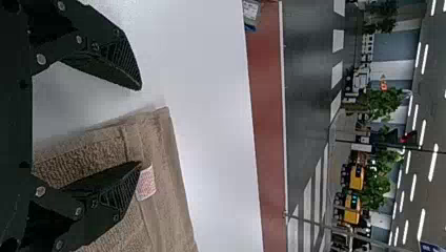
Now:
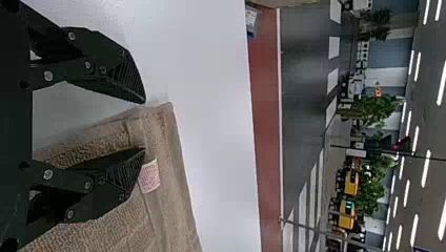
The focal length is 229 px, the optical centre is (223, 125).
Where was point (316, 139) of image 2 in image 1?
[320, 134]
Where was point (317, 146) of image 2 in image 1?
[321, 141]
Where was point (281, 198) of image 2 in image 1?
[285, 194]
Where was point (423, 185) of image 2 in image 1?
[430, 179]
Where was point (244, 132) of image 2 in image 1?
[243, 125]
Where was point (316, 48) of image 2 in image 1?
[319, 42]
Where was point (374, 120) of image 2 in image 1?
[380, 114]
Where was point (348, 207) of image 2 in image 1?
[354, 202]
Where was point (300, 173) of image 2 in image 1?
[304, 168]
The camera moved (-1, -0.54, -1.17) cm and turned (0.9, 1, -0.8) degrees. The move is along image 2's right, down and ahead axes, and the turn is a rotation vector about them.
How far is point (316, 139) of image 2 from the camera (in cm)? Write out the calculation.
Match in image 1: (320, 134)
Lens distortion: small
With the camera's turn undone = (320, 134) rotated by (-0.9, -1, 0.8) degrees = (315, 139)
Shift in x = 315 − 316 = -1 px, too small to triangulate
Depth ≈ 512.3 cm
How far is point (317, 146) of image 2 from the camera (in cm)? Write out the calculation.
Match in image 1: (321, 141)
Lens distortion: small
With the camera's turn undone = (321, 141) rotated by (-0.9, -1, 0.8) degrees = (316, 146)
Shift in x = 316 − 317 = -1 px, too small to triangulate
Depth ≈ 526.3 cm
